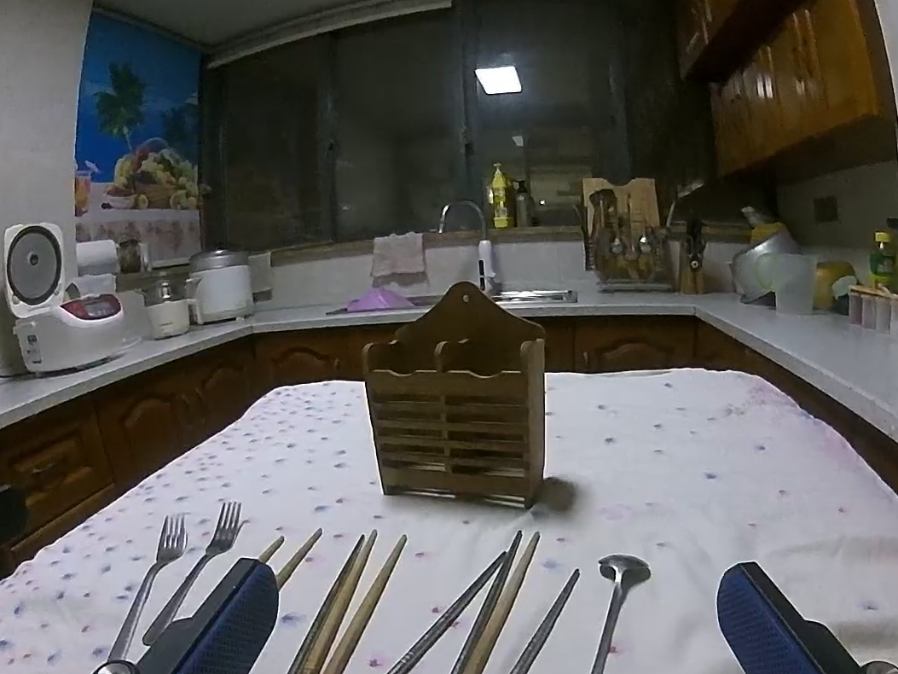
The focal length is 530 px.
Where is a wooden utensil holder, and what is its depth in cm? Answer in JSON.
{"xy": [459, 385], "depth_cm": 42.4}
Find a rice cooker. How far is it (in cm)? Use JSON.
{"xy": [222, 281], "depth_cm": 174.7}
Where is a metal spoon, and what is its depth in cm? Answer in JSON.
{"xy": [624, 570], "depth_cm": 32.9}
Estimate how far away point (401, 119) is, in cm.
204.5
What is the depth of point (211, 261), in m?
1.74
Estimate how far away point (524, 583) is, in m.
0.33
